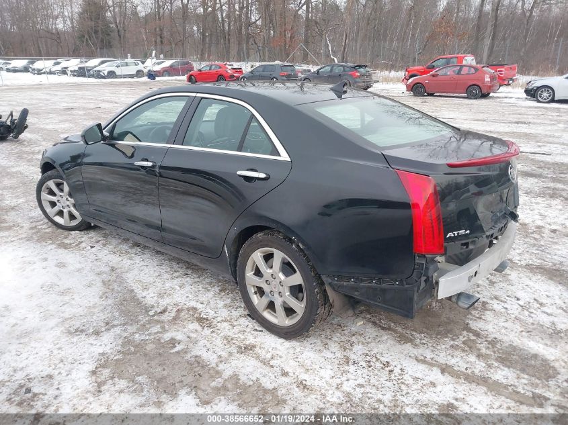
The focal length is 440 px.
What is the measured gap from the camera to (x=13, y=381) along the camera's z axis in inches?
105

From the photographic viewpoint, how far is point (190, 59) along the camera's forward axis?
2269 inches

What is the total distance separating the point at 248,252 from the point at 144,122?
1910 millimetres

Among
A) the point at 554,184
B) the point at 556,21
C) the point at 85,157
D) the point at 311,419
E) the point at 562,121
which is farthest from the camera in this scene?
the point at 556,21

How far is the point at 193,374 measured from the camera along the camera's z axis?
2686mm

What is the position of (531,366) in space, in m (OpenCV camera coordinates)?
(1.54, 0.96, 2.71)

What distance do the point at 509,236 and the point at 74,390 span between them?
2.99 meters

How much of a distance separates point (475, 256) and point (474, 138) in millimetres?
973

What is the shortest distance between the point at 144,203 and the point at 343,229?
1988 mm

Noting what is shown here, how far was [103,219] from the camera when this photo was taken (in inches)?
170

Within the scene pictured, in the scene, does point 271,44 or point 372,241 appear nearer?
point 372,241

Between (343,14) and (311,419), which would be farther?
(343,14)

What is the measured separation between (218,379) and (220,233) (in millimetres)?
1032

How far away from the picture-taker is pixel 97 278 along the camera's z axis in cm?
390

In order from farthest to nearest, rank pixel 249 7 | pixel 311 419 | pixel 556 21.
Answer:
pixel 249 7 > pixel 556 21 > pixel 311 419

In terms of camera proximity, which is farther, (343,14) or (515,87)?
(343,14)

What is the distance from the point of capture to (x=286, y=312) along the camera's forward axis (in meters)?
3.02

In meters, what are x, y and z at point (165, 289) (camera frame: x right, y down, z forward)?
(-1.01, 0.66, 3.70)

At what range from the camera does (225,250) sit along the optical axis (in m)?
3.22

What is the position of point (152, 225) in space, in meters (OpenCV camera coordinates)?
(-1.13, 0.11, 3.76)

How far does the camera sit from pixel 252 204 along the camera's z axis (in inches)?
116

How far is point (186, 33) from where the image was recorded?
5975 cm

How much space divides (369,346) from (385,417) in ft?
2.05
